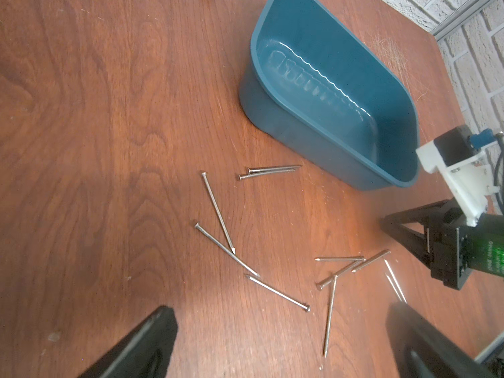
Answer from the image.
Operator: What planar move lines the claw up with the teal storage box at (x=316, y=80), no forward motion? A rough figure will do. Say it as you would aloud.
Robot: right: five centimetres, then up: six centimetres
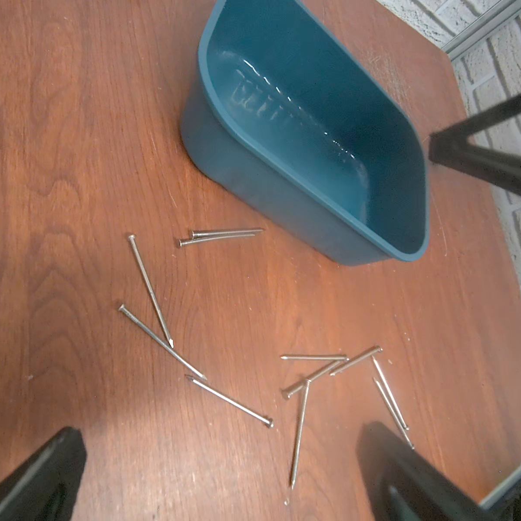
Operator: What planar move lines the claw up with the box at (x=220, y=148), no forward motion? A rough figure will do. Say it as you would aloud.
Robot: left: zero centimetres, then up: six centimetres
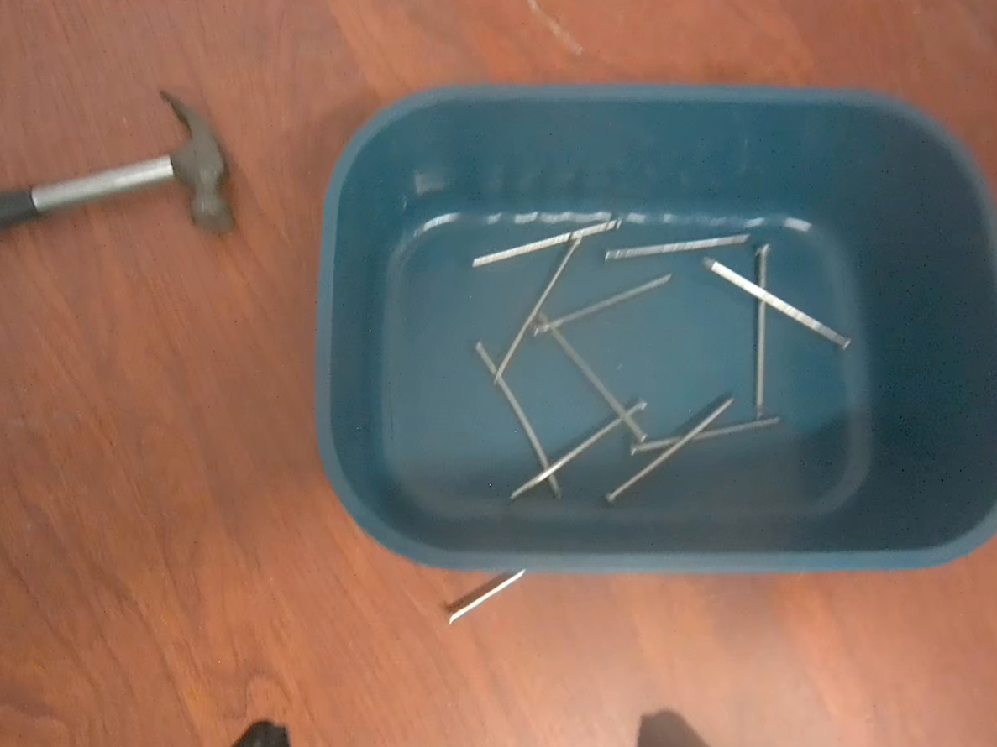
Operator: What planar move lines the claw up with the black grip at (x=26, y=200), no forward motion? A rough figure will do. Say it as you would aloud.
Robot: left: twenty-one centimetres, then up: five centimetres
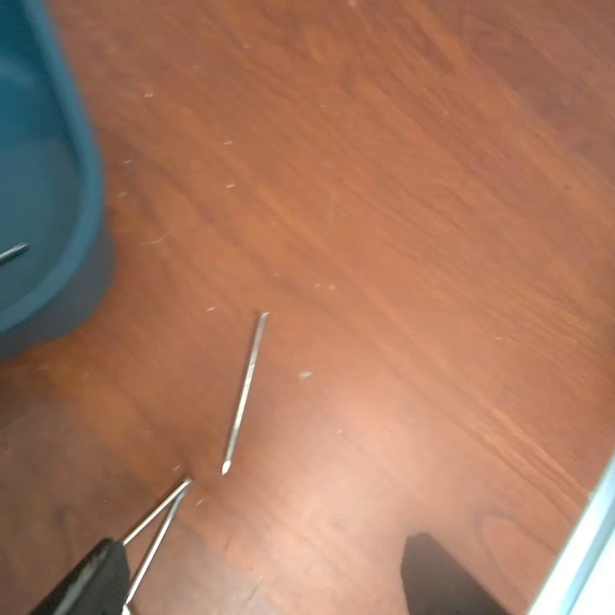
Operator: What planar move lines the claw up with the teal storage box at (x=87, y=171), no forward motion? A rough figure will do. Say it as you would aloud.
Robot: left: six centimetres, then up: eight centimetres
